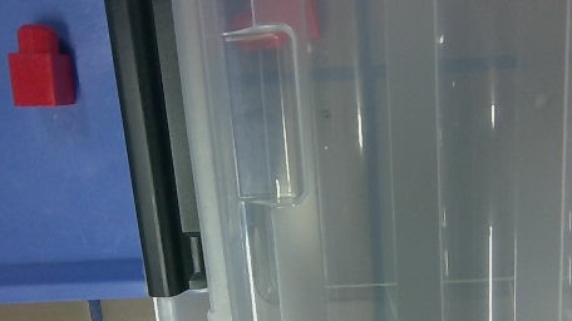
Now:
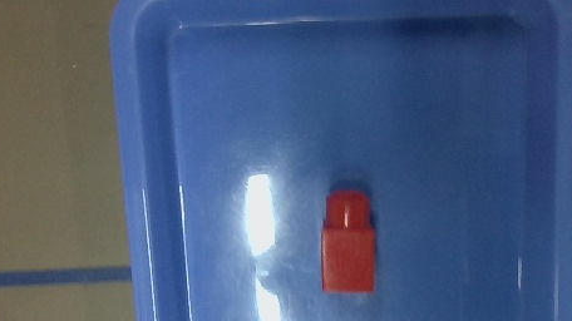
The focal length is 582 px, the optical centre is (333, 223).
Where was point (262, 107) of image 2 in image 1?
out of view
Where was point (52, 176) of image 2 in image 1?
out of view
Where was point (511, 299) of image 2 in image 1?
hidden
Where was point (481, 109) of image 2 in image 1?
out of view
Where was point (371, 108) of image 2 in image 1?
out of view
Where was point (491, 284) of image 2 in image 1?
hidden
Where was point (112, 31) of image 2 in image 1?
out of view
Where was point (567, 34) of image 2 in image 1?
out of view
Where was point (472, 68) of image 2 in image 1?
out of view
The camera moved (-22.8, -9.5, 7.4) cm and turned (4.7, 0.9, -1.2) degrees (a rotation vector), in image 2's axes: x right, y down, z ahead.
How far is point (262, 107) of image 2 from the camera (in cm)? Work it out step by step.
Same point in image 1: out of view, so can't triangulate
Depth ≈ 35.7 cm
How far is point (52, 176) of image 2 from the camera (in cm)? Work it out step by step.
Same point in image 1: out of view, so can't triangulate
Depth ≈ 36.6 cm
